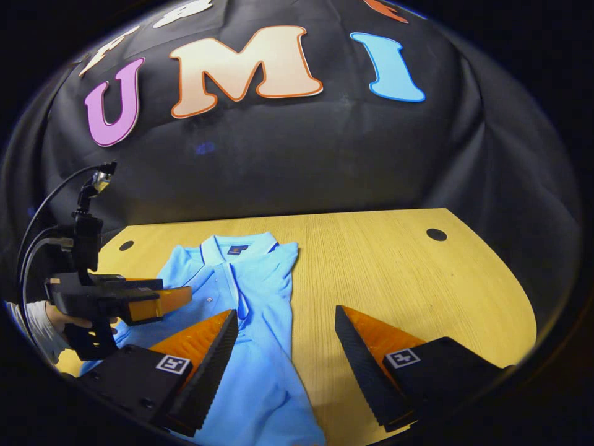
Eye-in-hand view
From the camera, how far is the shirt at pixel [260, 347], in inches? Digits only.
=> 7.6
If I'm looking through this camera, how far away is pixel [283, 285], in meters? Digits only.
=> 0.290
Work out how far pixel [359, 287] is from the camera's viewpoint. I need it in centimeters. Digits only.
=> 28.5
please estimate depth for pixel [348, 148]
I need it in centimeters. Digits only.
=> 42.0
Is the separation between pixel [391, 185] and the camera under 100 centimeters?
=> yes
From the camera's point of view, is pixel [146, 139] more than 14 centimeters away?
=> yes
